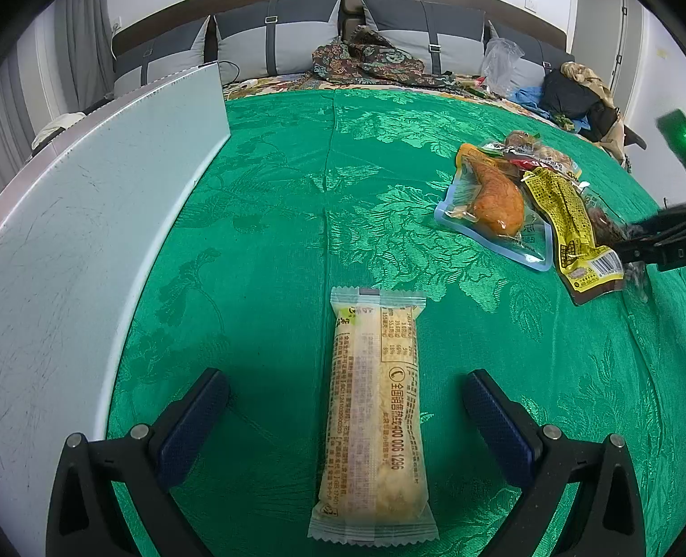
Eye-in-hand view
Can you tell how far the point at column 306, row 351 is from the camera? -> ~11.9cm
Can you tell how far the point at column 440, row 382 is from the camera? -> ~10.9cm
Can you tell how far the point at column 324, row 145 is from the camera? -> ~24.8cm
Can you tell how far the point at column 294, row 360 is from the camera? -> ~11.6cm
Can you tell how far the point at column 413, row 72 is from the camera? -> ~73.7cm
